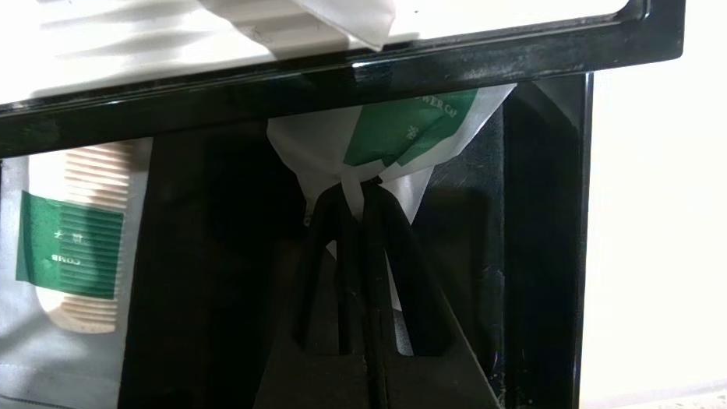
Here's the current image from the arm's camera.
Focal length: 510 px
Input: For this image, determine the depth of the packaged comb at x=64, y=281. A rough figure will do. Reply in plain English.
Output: 6 inches or so.
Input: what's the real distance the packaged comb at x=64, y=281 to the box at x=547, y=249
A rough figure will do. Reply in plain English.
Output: My estimate is 5 inches.
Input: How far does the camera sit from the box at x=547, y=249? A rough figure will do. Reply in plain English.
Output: Maybe 5 inches.
